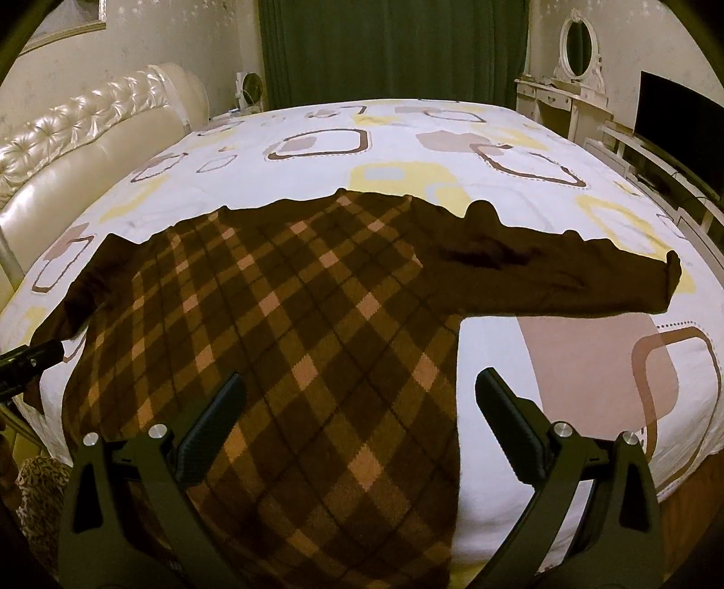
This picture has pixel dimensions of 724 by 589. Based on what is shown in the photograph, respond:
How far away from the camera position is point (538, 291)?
20.2 centimetres

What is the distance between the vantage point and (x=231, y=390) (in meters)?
0.091

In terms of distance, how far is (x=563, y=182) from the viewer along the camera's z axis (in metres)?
0.384

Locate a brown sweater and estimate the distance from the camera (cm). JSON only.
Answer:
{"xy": [290, 317], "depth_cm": 20.4}

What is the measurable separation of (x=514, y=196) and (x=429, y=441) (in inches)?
13.70

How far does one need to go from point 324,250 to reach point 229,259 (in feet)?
0.330

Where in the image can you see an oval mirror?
(575, 77)

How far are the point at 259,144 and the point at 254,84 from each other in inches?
80.88

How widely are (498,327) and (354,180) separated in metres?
0.301

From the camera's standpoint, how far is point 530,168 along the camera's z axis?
0.421 meters

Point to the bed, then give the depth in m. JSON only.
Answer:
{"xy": [453, 150], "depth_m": 0.486}

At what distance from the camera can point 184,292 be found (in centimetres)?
23.3

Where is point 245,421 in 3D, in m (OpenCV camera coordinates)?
(-0.070, 0.079, 0.145)

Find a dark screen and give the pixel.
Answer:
(679,113)

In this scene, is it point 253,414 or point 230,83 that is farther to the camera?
point 230,83

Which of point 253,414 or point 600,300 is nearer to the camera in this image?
point 253,414

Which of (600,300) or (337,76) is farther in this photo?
(337,76)

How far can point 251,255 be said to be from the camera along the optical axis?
0.265 m

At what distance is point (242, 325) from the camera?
20.0 centimetres

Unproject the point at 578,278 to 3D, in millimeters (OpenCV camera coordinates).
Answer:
(206, -11, 204)

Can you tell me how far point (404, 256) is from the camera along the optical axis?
0.814 feet
